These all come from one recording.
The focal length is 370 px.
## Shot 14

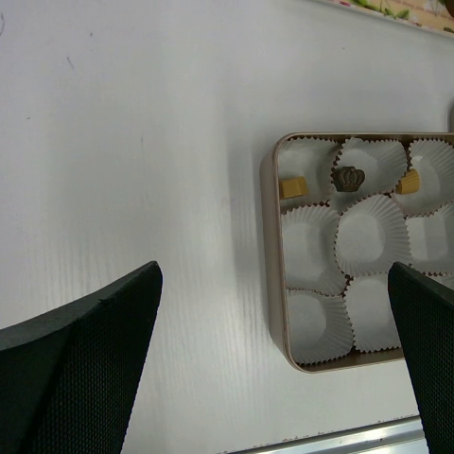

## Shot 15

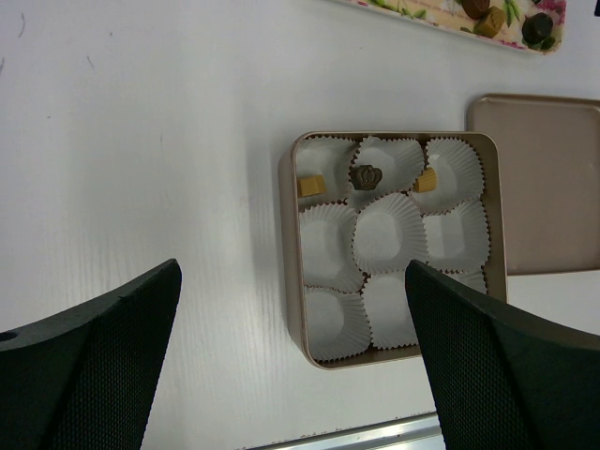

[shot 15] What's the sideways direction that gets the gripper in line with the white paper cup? right
